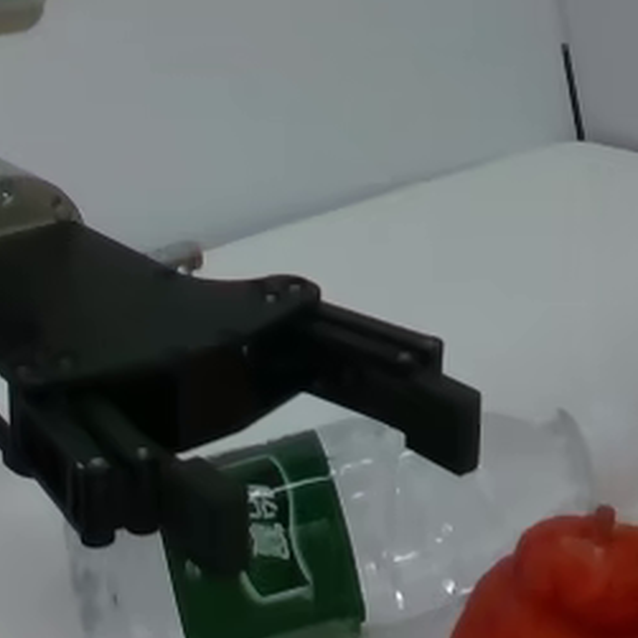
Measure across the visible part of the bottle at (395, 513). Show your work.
Physical size ≈ 20.6 cm
Edge pixels: (81, 600), (637, 448)
Size in pixels = √((637 − 81)² + (600 − 448)²) = 576 px
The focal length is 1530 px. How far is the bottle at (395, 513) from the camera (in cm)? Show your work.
Distance from the camera = focal length × physical size ÷ size in pixels = 1530 × 20.6 ÷ 576 = 54.7 cm
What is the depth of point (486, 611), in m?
0.376
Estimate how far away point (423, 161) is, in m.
0.986
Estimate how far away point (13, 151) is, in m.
0.903
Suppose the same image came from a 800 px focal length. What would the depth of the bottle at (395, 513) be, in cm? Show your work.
Distance from the camera = focal length × physical size ÷ size in pixels = 800 × 20.6 ÷ 576 = 28.6 cm
